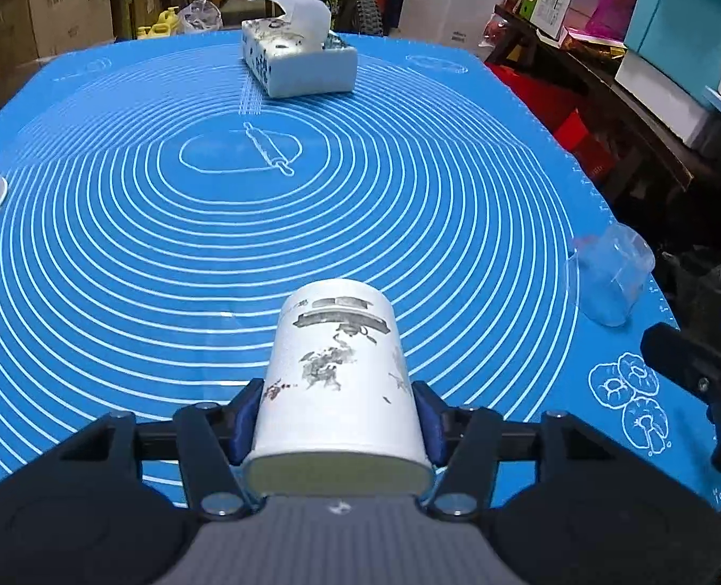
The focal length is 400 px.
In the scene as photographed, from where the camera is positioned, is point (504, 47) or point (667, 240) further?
point (504, 47)

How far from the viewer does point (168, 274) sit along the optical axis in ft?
0.698

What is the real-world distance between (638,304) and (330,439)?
286 millimetres

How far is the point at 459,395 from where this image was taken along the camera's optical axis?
19.7 cm

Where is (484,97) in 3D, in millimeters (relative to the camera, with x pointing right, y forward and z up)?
(158, 441, 245)

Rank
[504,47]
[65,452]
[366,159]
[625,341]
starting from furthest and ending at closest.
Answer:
[504,47] > [366,159] > [625,341] > [65,452]

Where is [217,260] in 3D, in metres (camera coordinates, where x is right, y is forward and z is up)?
(-0.085, 0.225, 0.019)

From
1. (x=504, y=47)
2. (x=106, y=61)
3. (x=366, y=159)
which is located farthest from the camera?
(x=504, y=47)

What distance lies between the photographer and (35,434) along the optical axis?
0.140 metres

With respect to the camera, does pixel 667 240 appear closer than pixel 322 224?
No

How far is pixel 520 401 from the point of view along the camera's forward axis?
0.657 feet

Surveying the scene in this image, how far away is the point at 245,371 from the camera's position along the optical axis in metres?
0.187

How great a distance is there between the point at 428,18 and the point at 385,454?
1.794 metres

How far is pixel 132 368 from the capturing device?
0.575 feet

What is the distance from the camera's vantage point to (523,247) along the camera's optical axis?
10.86 inches

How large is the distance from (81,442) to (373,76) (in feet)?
1.510

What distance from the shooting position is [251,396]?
0.123 meters

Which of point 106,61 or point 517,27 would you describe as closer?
point 106,61

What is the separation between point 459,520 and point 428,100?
0.430m

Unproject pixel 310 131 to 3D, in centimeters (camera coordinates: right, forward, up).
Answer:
(-4.2, 32.3, 13.9)

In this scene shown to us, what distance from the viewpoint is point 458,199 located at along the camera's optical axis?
296 millimetres

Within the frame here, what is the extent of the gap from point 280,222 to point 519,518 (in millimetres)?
228

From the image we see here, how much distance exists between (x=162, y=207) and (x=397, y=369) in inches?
7.99
